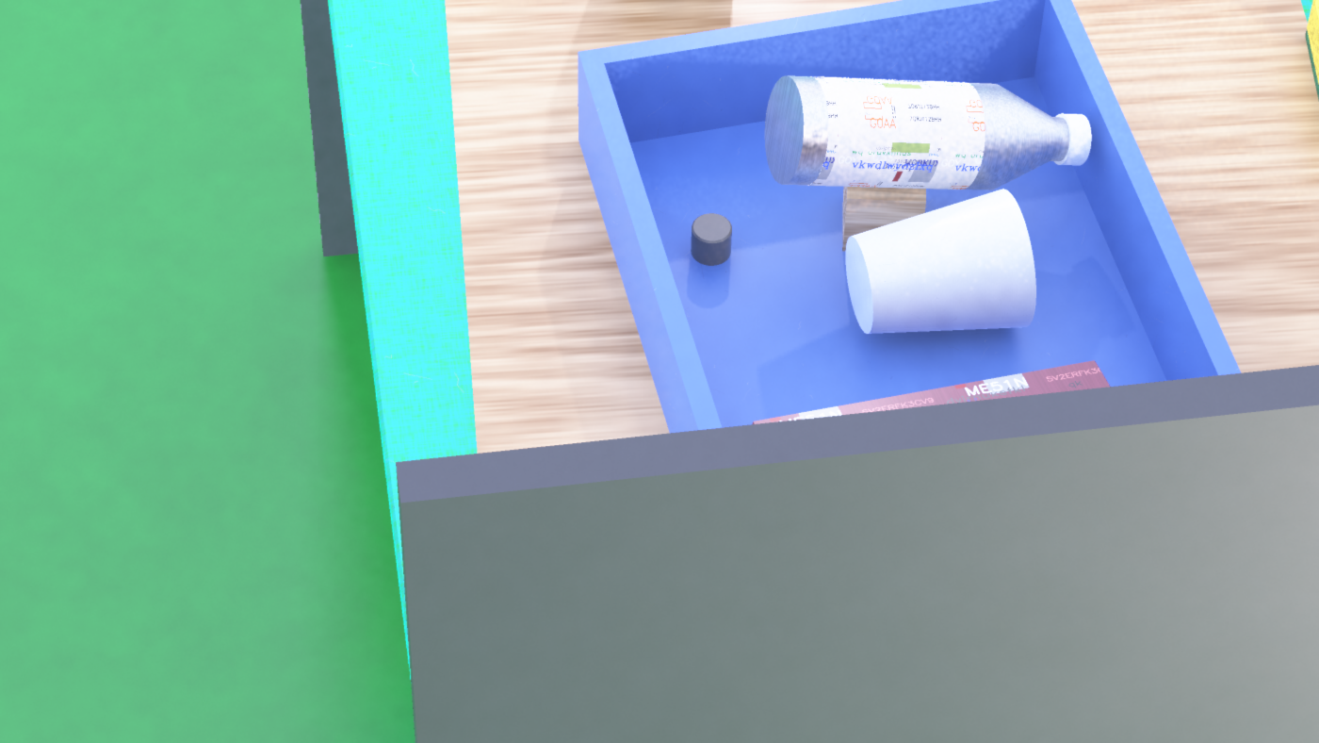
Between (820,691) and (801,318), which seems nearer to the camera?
(820,691)

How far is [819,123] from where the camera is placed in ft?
6.212

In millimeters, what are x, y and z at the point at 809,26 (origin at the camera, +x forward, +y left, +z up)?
(2006, -90, 206)

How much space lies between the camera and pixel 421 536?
129.9 cm

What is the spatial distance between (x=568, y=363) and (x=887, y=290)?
0.623ft

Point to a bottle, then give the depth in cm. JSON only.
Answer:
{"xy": [912, 134], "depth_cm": 191.2}

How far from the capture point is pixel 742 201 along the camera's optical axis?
2.013 m

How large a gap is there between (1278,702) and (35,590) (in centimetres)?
150.7

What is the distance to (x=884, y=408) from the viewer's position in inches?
71.83

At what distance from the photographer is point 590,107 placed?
1981mm

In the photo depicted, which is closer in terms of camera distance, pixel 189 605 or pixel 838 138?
pixel 838 138

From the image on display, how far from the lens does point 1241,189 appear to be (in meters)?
2.031

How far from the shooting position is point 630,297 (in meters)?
1.955

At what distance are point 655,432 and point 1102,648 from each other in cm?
51.7

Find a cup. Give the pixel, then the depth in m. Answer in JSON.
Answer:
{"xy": [945, 270], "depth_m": 1.892}

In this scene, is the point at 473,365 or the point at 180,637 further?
the point at 180,637

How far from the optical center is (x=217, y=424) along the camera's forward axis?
9.458 ft

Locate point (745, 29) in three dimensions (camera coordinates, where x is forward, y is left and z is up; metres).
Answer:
(2.004, -0.051, 0.204)

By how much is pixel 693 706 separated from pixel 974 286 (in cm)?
53.9
